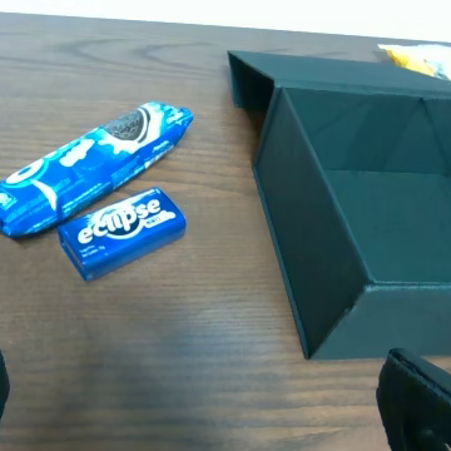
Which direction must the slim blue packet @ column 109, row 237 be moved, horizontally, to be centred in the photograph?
right
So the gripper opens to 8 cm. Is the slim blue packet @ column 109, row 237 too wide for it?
No.
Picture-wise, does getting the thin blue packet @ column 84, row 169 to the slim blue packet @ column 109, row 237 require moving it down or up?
down
